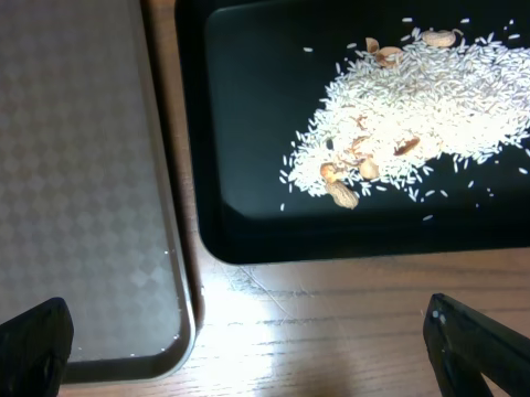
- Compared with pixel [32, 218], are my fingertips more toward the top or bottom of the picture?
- bottom
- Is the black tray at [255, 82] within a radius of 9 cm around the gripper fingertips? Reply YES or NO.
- NO
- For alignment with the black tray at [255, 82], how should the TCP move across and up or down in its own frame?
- right: 0.9 cm, up: 3.9 cm
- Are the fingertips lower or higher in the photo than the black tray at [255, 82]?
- lower
